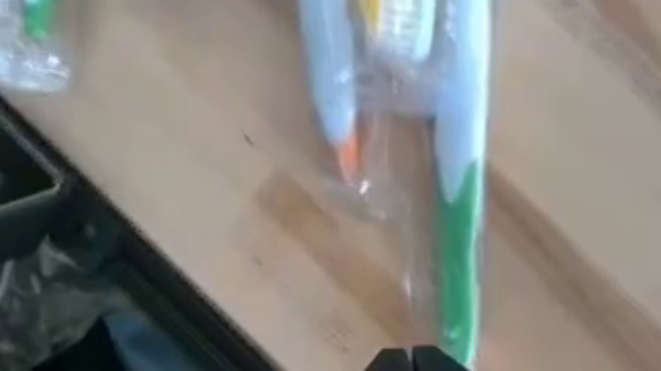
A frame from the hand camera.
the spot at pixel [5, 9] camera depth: 20 cm
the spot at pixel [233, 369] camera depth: 21 cm
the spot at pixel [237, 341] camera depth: 21 cm
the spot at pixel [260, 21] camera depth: 19 cm
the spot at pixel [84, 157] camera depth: 22 cm
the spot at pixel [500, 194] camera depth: 18 cm
